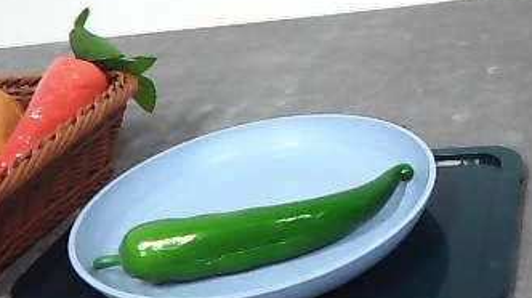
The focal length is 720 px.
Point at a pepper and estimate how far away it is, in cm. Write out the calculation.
Position in the image: (229, 241)
Edge pixels: (95, 268), (384, 203)
Apparent span = √((384 − 95)² + (268 − 203)²) = 296 px
True span ≈ 15.3 cm
Distance from the camera = focal length × true span / apparent span = 720 × 15.3 / 296 = 37.2 cm
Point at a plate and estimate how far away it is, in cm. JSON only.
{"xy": [297, 156], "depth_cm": 45.7}
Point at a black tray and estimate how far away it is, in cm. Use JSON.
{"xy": [443, 281], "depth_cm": 34.5}
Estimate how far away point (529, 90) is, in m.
0.515
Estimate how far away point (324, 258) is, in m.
0.368
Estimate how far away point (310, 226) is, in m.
0.364
